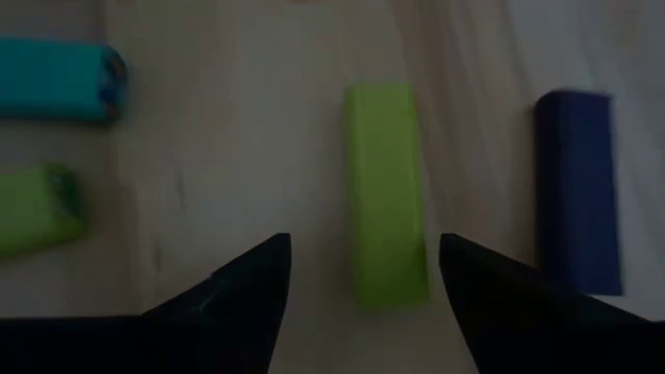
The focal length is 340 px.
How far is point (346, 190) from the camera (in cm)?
12.6
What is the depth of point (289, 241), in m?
0.102
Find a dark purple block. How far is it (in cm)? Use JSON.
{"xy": [577, 187], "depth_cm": 12.1}
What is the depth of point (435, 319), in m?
0.121
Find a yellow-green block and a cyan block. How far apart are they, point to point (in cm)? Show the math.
Yellow-green block: pixel (387, 193), depth ≈ 11.0 cm
Cyan block: pixel (57, 78), depth ≈ 11.0 cm
Offset across the image ≈ 11.5 cm
Depth offset = 11.0 - 11.0 = 0.0 cm
Distance = √(offset across the image² + depth offset²) = √(11.5² + 0.0²) = 11.5 cm
